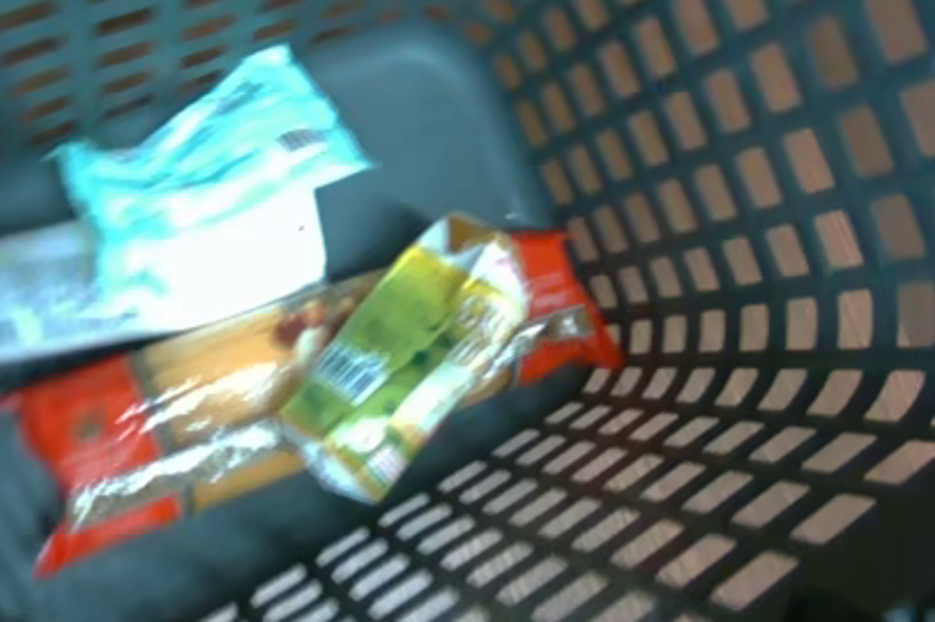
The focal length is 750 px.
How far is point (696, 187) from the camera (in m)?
0.339
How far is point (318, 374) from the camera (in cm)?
33.8
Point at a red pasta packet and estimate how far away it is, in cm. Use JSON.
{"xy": [120, 413], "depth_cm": 32.6}
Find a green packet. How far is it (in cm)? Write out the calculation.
Pixel: (427, 332)
Opposite edges: (312, 471), (507, 237)
Size in the image = √((507 − 312)² + (471 − 237)²) = 305 px
Real size ≈ 13.7 cm
Depth = focal length × real size / size in the image = 750 × 13.7 / 305 = 33.7 cm
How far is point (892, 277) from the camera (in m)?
0.280
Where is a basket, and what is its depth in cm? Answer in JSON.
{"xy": [786, 116], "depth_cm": 28.9}
